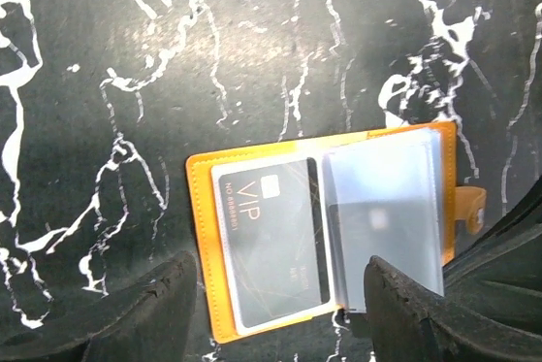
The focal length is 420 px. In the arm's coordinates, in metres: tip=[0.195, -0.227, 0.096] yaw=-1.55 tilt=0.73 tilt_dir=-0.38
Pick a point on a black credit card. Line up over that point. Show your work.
Black credit card: at (268, 195)
Where the gripper would land: (230, 218)
Offset right in the picture ≈ 0.019 m
Offset up in the picture ≈ 0.012 m
Picture right, in the arm's axes = (cos(yaw), sin(yaw)) = (cos(-1.55), sin(-1.55)) = (0.021, -1.000)
Picture up, in the arm's axes = (-sin(yaw), cos(yaw)) = (1.000, 0.021)
Move = offset right * picture right + offset up * picture up = 0.019 * (0.021, -1.000) + 0.012 * (1.000, 0.021) = (0.012, -0.019) m
Goal = tip + move = (0.195, -0.227) + (0.012, -0.019) = (0.207, -0.246) m
Length of the move = sqrt(0.012^2 + (-0.019)^2) = 0.022 m
Lined up before moving (within 0.02 m)? 0.022 >= 0.02, so no
